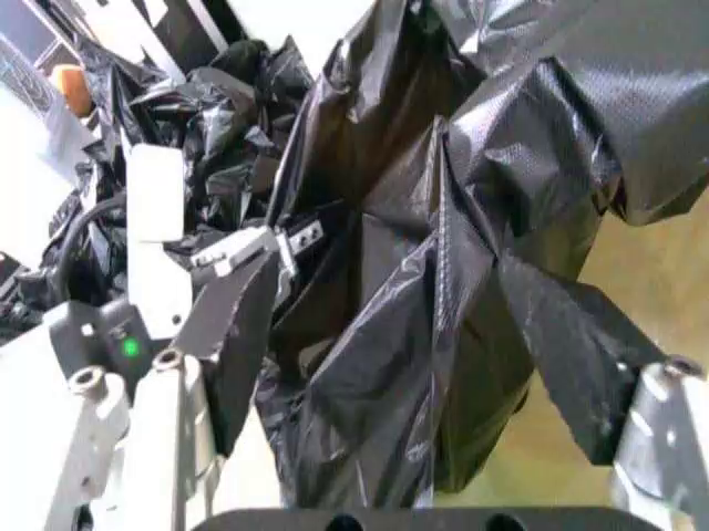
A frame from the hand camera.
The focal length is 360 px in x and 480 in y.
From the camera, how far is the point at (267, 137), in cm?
74.3 cm
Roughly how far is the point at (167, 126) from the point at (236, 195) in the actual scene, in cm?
17.8 cm
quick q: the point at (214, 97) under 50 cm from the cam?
no
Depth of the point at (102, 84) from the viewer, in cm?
79.6 cm
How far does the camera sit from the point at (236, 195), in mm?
757 mm
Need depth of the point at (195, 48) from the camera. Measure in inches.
38.4 in
